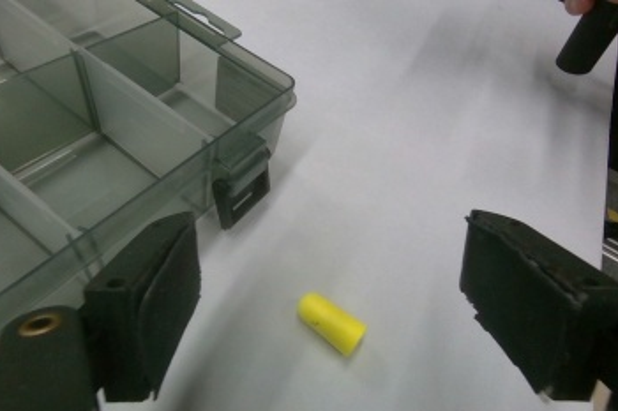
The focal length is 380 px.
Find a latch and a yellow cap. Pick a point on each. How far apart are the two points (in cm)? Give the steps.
Latch: pixel (241, 187), depth ≈ 13.8 cm
Yellow cap: pixel (334, 321), depth ≈ 13.0 cm
Gap across the image ≈ 5.6 cm
Depth gap = 13.8 - 13.0 = 0.8 cm
Straight-line distance = √(gap across the image² + depth gap²) = √(5.6² + 0.8²) = 5.7 cm
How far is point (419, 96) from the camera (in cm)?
23.9
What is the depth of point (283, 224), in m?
0.16
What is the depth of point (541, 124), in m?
0.25
